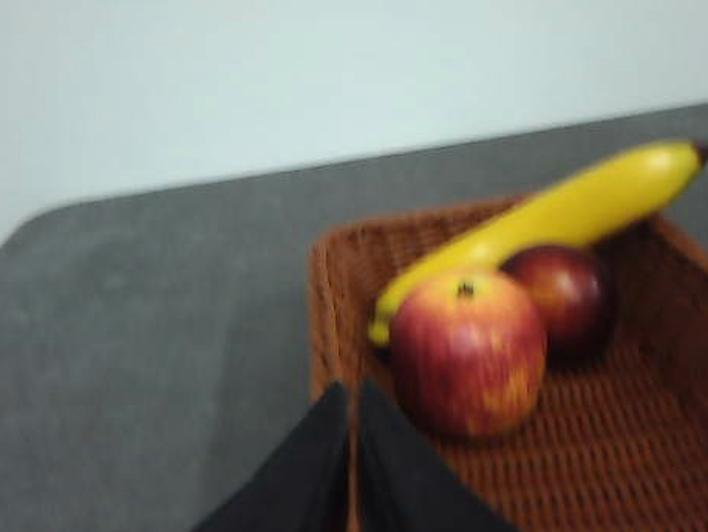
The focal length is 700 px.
At what distance from the camera does the darker fruit located at column 561, row 299 appear (centimetres)? No need to be exact. -> 33 centimeters
Okay, the basket located at column 682, row 481 versus the banana located at column 558, row 221: which one's closer to the camera? -> The basket
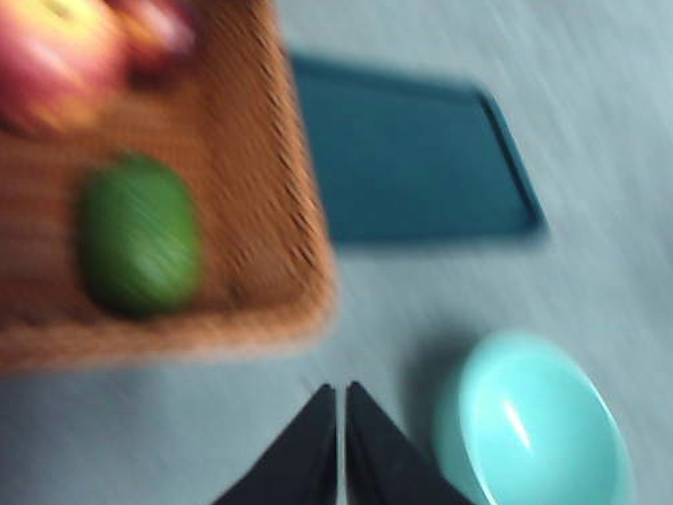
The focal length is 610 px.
At what distance from the camera does the darker fruit located at column 157, row 16 appear (centimetres)? No need to be exact. -> 32 centimeters
Okay, the spot at column 352, row 282 versus the avocado located at column 140, row 237: which one's closer to the camera? -> The avocado located at column 140, row 237
